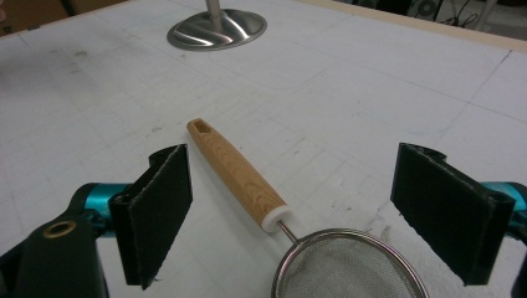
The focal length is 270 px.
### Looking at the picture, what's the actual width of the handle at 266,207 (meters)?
0.019

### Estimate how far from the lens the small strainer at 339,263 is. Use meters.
0.144

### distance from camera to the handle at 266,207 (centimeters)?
15.2

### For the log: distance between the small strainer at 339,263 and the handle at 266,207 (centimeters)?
4.9

